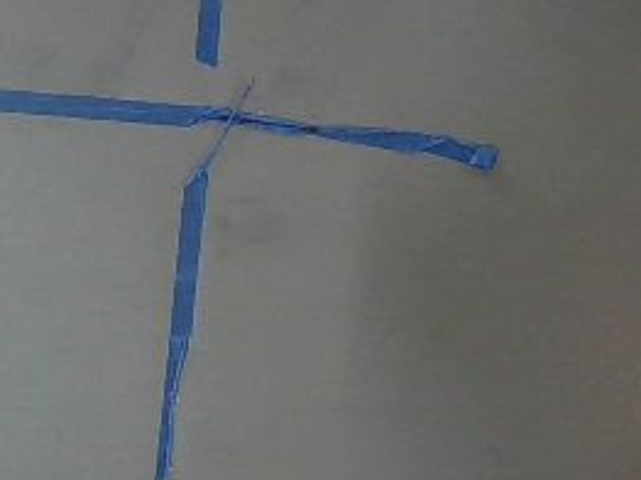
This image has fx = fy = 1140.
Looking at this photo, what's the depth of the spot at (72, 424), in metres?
0.520 metres.
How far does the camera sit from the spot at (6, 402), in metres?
0.514 metres.
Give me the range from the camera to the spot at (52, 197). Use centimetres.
50.0 centimetres.
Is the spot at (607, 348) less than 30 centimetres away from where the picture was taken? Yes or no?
No.
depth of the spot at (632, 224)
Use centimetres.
53.8 centimetres.
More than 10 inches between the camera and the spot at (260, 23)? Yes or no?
Yes.
